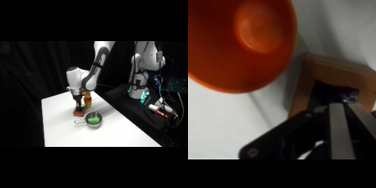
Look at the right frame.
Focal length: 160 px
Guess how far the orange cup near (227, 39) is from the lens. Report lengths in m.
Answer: 0.158 meters
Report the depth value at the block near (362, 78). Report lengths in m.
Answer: 0.155 meters
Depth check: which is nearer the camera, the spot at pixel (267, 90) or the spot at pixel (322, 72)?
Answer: The spot at pixel (322, 72)
